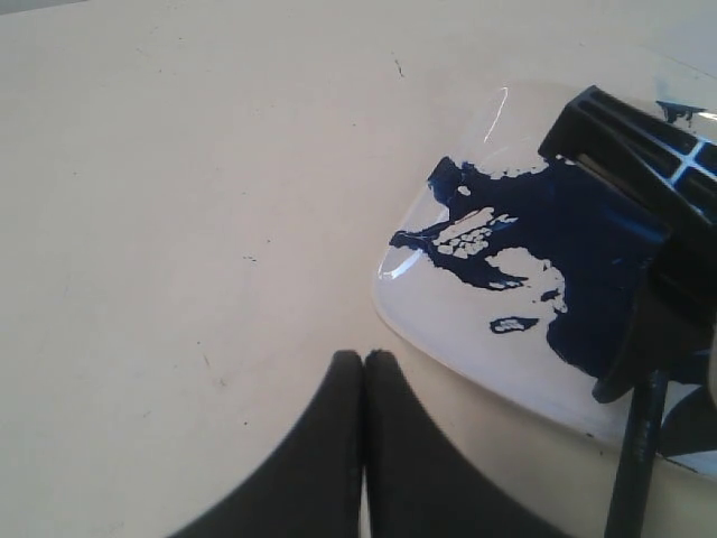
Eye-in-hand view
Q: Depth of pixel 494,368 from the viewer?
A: Looks like 0.255 meters.
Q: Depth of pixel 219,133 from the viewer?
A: Looks like 0.420 meters.
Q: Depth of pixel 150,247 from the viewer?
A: Looks like 0.339 meters.
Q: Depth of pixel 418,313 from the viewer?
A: Looks like 0.277 meters.
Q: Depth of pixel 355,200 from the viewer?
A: Looks like 0.351 meters.
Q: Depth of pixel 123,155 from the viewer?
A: Looks like 0.411 meters.
